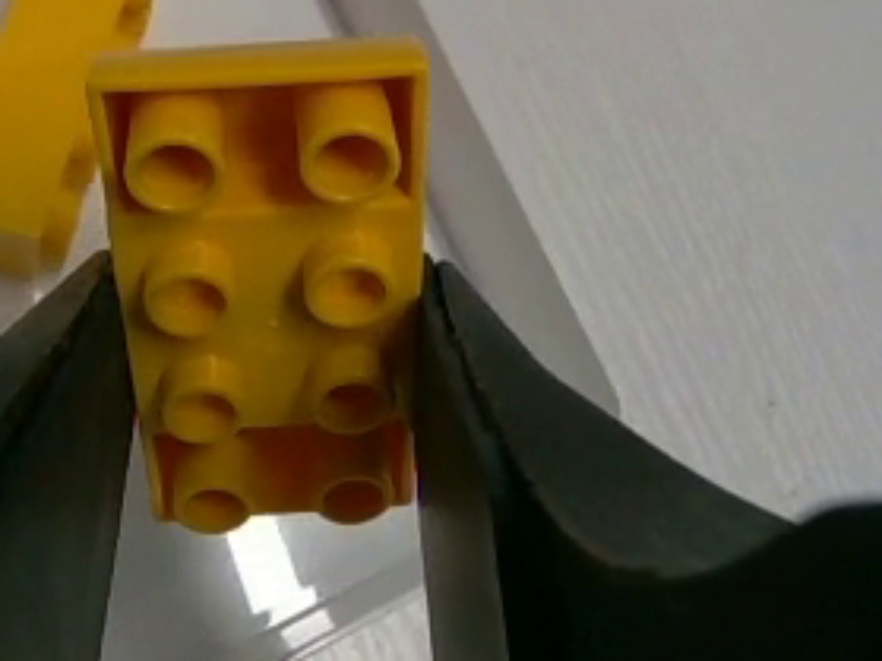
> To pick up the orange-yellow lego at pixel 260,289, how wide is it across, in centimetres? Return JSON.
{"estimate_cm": 3.1}
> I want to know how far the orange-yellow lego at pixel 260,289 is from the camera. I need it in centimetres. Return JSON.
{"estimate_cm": 12.8}
